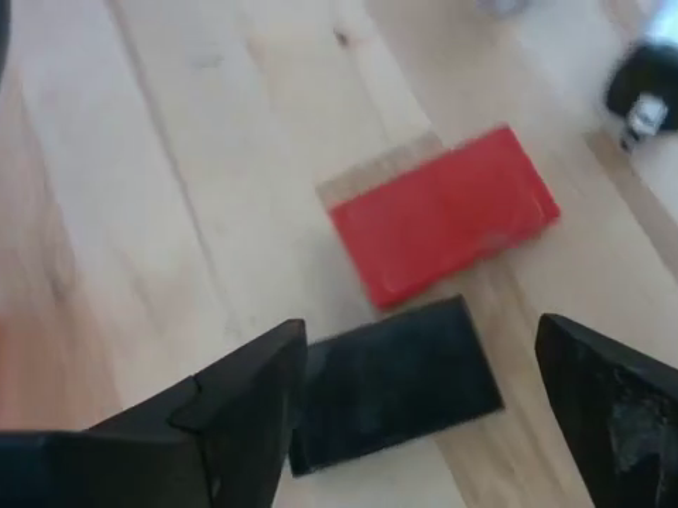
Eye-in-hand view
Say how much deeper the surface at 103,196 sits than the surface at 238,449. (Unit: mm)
106 mm
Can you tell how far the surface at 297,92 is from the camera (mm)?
171 mm
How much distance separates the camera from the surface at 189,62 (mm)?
182 mm
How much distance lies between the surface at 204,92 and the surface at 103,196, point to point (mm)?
53 mm
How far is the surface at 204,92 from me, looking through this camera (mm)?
178 mm
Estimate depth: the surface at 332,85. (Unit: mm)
169 mm
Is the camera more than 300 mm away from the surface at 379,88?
No
